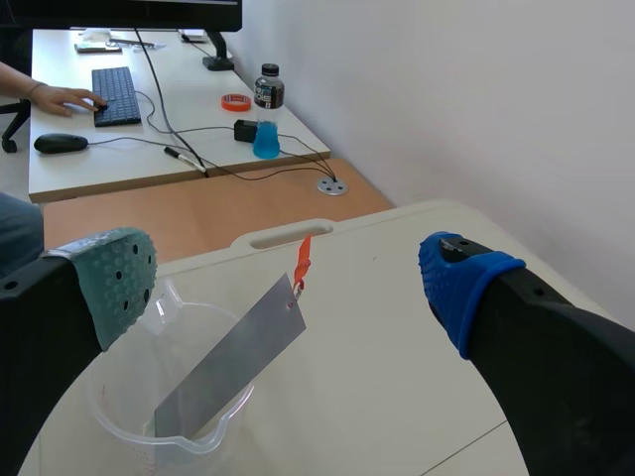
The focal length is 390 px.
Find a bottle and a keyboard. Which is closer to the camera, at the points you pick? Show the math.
Bottle: pixel (266, 124), depth ≈ 95.6 cm
Keyboard: pixel (117, 95), depth ≈ 111.5 cm
Depths: 95.6 < 111.5
Closer: bottle
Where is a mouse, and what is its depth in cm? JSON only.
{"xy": [59, 144], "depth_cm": 87.6}
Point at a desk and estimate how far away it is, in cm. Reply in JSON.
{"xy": [149, 149], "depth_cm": 94.7}
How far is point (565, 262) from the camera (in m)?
0.593
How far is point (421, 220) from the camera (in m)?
0.502
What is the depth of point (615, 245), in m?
0.525
